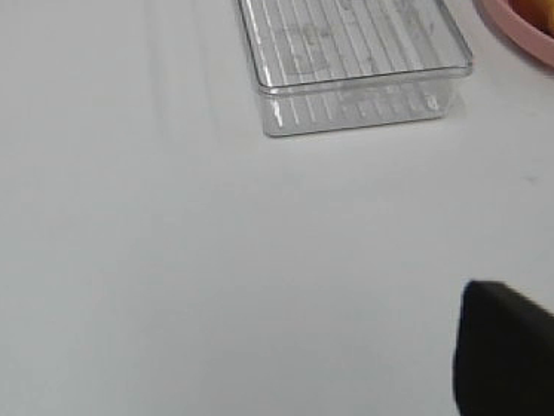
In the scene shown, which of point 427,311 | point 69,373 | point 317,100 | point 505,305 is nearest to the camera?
point 505,305

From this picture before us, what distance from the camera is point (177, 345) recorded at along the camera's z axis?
1.254 feet

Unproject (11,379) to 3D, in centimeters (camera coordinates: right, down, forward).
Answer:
(-13.3, 8.6, 36.7)

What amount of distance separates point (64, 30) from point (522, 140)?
1.066 feet

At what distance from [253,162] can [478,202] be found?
0.14 meters

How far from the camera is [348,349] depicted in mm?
387

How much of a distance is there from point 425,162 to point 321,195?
2.80 inches

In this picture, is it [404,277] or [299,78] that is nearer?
[404,277]

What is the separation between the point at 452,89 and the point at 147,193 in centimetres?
19.9

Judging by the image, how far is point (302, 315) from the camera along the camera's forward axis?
397 millimetres

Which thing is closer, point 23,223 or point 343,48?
point 23,223

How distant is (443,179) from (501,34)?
0.480 ft

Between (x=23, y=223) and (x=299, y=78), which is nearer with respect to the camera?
(x=23, y=223)

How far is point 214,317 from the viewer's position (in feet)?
1.29

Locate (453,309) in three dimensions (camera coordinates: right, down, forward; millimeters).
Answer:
(92, 53, 404)

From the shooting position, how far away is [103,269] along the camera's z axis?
1.332 feet

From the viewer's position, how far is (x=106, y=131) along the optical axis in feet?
1.53

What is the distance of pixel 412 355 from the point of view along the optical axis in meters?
0.39

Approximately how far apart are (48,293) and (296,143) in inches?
7.02

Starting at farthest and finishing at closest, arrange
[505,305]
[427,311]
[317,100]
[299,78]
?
1. [299,78]
2. [317,100]
3. [427,311]
4. [505,305]

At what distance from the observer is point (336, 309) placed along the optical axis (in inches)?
15.76

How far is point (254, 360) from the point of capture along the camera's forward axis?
0.38 m

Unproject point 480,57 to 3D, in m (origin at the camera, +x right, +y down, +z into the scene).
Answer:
(0.141, -0.106, 0.523)
